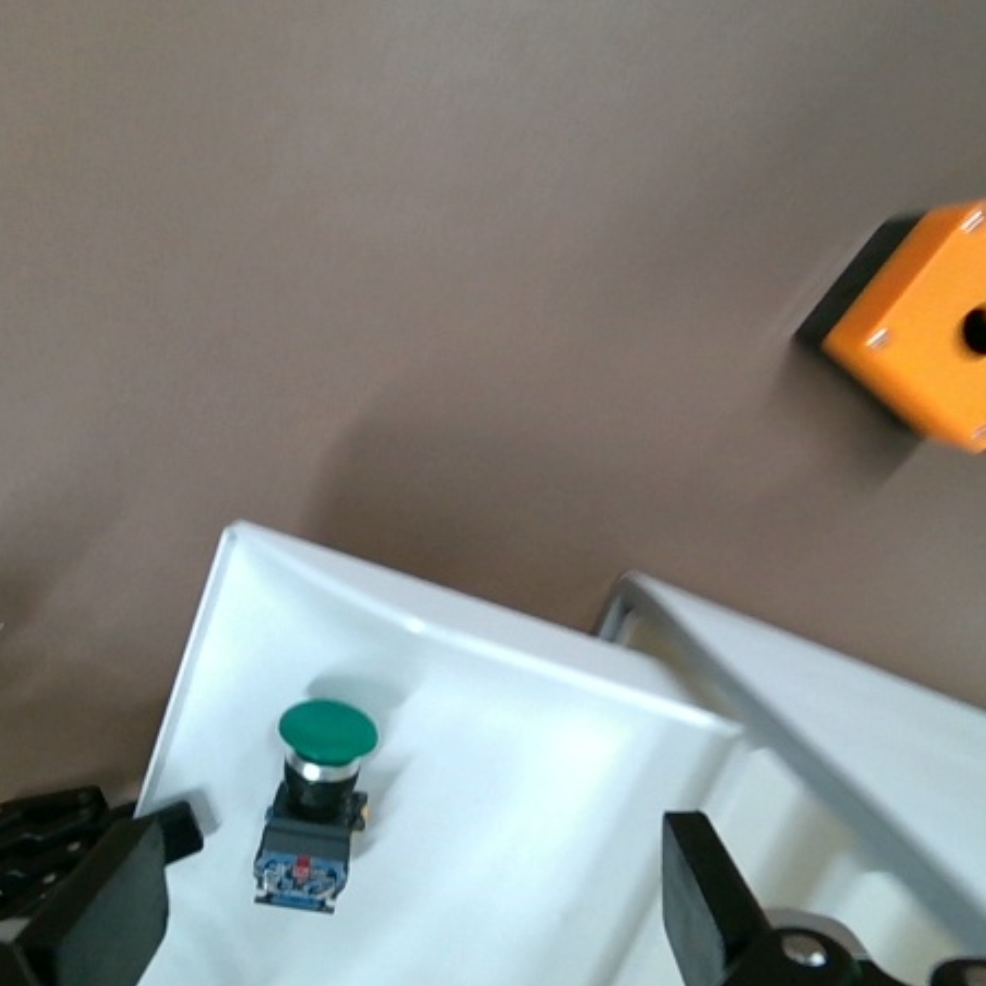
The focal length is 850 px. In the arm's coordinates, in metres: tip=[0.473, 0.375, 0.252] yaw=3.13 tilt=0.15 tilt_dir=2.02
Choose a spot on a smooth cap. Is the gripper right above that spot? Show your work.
Smooth cap: at (324, 729)
Spot straight below the gripper: (404, 518)
Gap right in the image ≈ -0.032 m
Gap up in the image ≈ -0.051 m
Image right, in the arm's axes = (cos(yaw), sin(yaw)) = (cos(3.13), sin(3.13)) = (-1.000, 0.012)
Image up, in the arm's axes = (-sin(yaw), cos(yaw)) = (-0.012, -1.000)
Move = gap right · image right + gap up · image up = -0.032 · (-1.000, 0.012) + (-0.051) · (-0.012, -1.000) = (0.033, 0.051) m
Goal = tip + move = (0.473, 0.375) + (0.033, 0.051) = (0.506, 0.426) m
Length of the move = √(0.033² + 0.051²) = 0.061 m
Lined up (within 0.02 m)? 0.061 ≥ 0.02, so no
